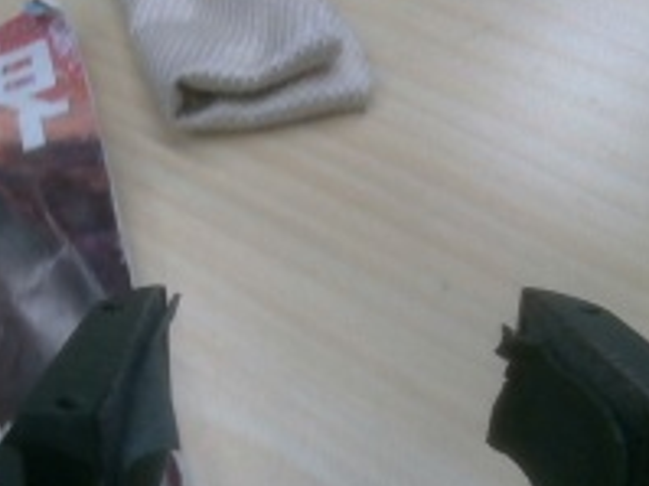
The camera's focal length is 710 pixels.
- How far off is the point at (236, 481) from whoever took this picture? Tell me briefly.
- Close to 15.0 centimeters.
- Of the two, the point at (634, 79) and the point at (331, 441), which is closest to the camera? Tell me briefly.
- The point at (331, 441) sits closer.
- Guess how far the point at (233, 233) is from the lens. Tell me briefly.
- 18.9 centimeters, roughly.
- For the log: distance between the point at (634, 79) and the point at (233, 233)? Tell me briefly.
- It's about 13.5 centimeters.
